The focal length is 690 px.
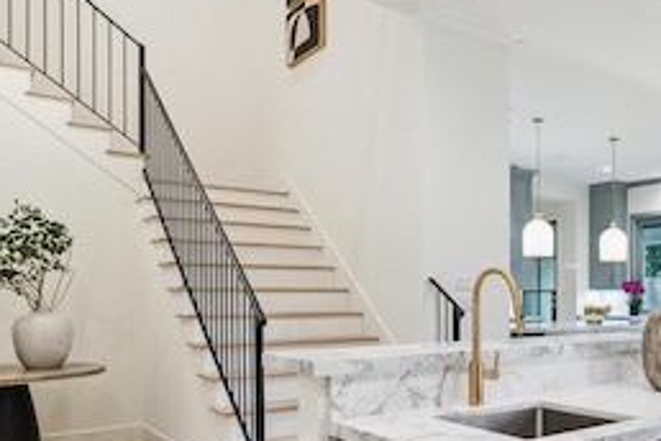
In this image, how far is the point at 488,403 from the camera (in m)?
2.08

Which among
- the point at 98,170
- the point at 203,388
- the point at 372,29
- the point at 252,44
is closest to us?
the point at 203,388

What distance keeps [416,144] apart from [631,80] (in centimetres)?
223

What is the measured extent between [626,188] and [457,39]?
6.30m

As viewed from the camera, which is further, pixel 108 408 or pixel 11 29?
pixel 11 29

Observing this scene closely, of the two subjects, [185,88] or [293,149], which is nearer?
[293,149]

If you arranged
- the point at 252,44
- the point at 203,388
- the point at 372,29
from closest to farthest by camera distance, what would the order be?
the point at 203,388 → the point at 372,29 → the point at 252,44

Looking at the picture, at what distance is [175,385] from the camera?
525cm

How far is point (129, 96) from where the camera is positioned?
25.4 feet

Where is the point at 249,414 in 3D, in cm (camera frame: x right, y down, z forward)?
(-44, 118, 432)

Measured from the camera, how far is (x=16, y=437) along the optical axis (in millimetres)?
4737

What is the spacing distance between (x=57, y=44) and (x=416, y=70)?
13.8ft

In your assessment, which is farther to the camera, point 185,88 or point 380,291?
point 185,88

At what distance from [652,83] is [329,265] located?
126 inches

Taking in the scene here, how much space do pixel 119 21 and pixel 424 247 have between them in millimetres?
4646

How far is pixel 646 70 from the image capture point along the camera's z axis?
533 centimetres

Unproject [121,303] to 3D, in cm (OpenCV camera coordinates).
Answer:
(-159, 72, 626)

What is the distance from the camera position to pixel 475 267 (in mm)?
4781

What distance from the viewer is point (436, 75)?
15.7 ft

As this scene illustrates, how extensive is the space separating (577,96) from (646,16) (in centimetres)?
191

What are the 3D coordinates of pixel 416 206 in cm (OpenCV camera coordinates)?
(62, -9, 481)

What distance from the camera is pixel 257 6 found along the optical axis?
7918mm

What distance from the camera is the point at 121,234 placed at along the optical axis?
20.8 feet
